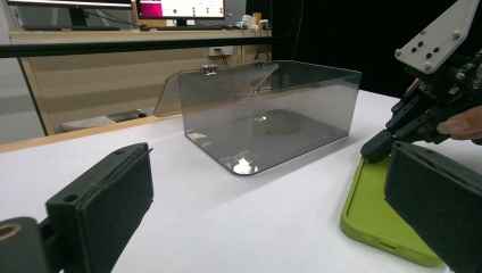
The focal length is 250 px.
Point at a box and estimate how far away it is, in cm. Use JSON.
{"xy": [266, 110], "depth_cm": 26.9}
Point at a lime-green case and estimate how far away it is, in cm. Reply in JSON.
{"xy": [372, 224], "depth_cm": 21.7}
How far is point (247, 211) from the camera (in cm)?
23.6
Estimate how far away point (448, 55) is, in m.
0.224
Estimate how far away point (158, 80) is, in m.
1.448
